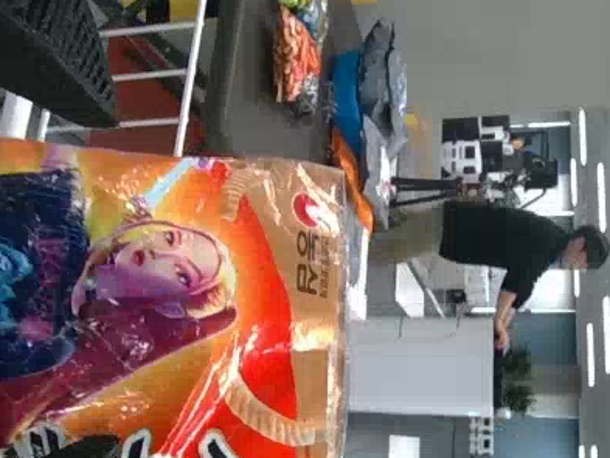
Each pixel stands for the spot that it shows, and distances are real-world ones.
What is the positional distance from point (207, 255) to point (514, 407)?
7.912m

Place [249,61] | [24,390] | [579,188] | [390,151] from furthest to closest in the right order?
[579,188] > [390,151] > [249,61] > [24,390]

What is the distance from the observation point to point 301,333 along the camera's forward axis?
23.0 cm

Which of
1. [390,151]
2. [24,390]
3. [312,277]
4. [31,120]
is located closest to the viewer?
[24,390]

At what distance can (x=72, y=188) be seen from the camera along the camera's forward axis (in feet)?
0.693

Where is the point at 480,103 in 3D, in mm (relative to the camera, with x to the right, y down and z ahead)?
(615, -440, 2132)

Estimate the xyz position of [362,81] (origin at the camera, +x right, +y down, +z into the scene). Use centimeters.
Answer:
(13.4, -33.7, 142.9)

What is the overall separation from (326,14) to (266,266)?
1.193 meters

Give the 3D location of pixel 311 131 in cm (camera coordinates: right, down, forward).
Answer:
(1.6, -20.3, 130.6)

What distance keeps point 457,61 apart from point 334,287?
1879mm

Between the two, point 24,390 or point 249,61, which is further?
point 249,61

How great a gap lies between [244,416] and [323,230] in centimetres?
8.2

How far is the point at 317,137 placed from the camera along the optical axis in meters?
1.336

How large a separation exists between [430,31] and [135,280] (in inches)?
72.14

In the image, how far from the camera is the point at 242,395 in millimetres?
213

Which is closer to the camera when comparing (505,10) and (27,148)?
(27,148)

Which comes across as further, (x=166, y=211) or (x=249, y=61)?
(x=249, y=61)

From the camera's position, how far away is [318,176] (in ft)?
0.872

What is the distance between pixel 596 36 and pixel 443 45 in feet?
1.492

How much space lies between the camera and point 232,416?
20.9 centimetres

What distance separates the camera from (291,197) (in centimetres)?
24.9

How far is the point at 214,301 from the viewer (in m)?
0.216

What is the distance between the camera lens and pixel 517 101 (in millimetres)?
2093
